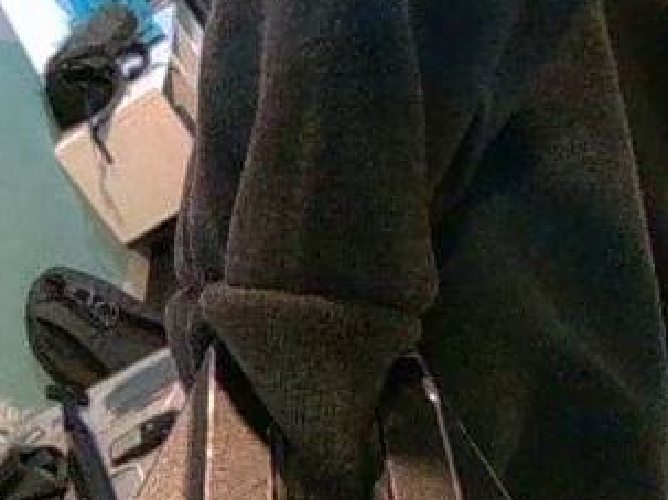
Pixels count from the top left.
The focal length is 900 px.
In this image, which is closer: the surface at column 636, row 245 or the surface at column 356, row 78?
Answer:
the surface at column 356, row 78
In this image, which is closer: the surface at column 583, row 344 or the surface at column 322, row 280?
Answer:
the surface at column 322, row 280
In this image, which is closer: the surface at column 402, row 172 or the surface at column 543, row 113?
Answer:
the surface at column 402, row 172
